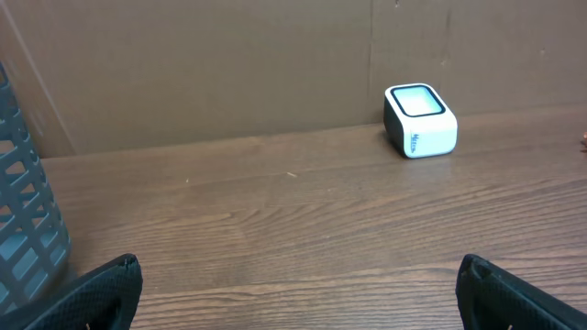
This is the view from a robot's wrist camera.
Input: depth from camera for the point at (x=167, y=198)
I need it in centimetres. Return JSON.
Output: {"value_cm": 45.0}
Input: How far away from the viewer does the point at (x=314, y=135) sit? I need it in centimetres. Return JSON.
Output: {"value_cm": 60.9}
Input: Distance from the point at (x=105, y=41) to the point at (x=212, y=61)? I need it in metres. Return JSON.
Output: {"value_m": 0.201}
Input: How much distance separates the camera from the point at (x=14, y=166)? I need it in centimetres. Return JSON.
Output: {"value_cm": 25.4}
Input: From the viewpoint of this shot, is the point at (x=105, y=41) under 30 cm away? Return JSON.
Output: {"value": false}
